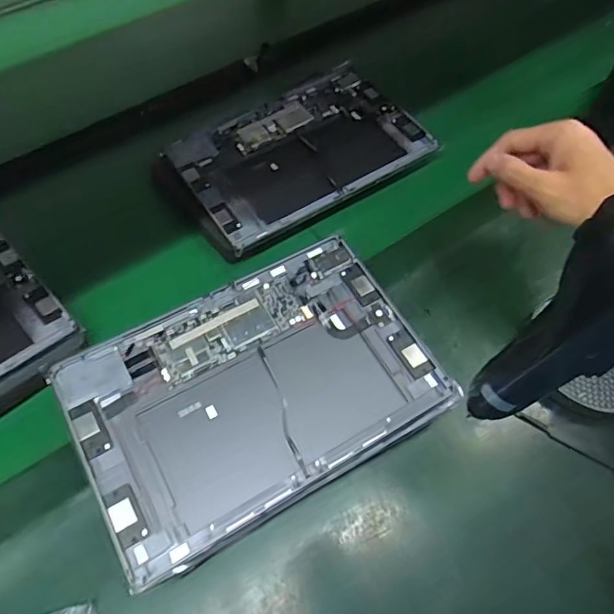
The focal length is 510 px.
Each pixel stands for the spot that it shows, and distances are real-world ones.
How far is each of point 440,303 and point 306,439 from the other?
198mm

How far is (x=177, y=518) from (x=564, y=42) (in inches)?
28.61

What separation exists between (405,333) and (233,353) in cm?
13.7

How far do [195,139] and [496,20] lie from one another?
0.62 m

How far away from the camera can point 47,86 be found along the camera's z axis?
698mm

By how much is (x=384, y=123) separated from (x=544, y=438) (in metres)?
0.36

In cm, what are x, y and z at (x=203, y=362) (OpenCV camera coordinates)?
(-7.8, 4.2, 38.7)

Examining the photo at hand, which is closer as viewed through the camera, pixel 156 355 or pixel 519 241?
pixel 156 355

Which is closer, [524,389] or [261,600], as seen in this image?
[524,389]

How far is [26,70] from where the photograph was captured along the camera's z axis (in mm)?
686

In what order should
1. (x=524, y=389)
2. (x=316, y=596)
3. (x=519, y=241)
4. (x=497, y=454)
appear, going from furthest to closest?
(x=519, y=241)
(x=497, y=454)
(x=316, y=596)
(x=524, y=389)

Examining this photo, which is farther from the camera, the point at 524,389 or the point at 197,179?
the point at 197,179

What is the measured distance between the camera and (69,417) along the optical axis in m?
0.36

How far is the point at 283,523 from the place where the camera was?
0.38 m

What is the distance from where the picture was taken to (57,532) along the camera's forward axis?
380mm

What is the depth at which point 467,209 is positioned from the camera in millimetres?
550

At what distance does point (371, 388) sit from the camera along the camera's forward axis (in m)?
0.39

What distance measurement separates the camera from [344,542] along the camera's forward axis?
1.251 ft

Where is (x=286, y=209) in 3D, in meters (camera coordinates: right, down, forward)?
(-0.021, -0.098, 0.514)

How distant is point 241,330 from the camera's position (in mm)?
400

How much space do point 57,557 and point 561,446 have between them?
1.316 ft

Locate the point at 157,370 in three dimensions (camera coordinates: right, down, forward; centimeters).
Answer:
(-11.2, 4.7, 38.2)

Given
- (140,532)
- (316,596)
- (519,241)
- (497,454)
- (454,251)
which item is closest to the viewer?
(140,532)
